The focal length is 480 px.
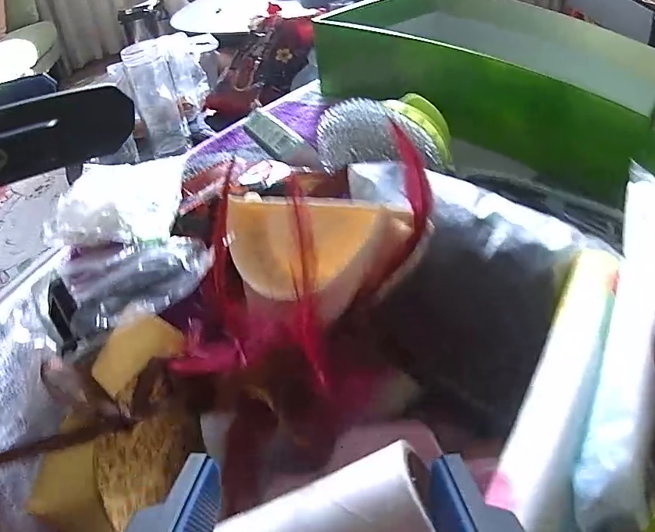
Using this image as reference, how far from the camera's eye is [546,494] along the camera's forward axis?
0.11 m

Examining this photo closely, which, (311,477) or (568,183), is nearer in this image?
(311,477)

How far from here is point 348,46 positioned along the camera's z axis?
14.17 inches

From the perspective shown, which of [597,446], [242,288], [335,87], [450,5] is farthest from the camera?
[450,5]

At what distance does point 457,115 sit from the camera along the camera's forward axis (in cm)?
33.5

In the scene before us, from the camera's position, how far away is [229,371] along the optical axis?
0.568 ft

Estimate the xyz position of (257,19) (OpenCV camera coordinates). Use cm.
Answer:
(-12.1, -44.5, 77.1)

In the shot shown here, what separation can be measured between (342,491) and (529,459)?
0.176ft

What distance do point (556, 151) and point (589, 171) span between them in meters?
0.03

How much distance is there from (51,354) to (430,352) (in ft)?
0.50

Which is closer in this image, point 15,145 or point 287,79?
point 15,145

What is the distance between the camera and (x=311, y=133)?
366 mm

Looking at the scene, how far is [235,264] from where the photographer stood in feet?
0.63

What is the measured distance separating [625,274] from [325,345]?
0.373 feet

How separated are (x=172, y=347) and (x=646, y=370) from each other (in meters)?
0.17

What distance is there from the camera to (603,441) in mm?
111

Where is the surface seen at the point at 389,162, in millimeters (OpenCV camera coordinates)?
(30, -51, 231)

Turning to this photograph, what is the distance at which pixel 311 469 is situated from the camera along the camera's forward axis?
15.6cm

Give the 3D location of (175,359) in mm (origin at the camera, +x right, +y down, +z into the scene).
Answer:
(-61, 36, 183)

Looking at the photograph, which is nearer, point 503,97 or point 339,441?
point 339,441

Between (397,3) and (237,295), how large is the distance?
1.260 ft

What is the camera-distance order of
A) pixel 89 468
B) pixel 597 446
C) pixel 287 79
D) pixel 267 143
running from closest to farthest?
pixel 597 446, pixel 89 468, pixel 267 143, pixel 287 79

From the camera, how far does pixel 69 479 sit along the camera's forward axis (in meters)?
0.14
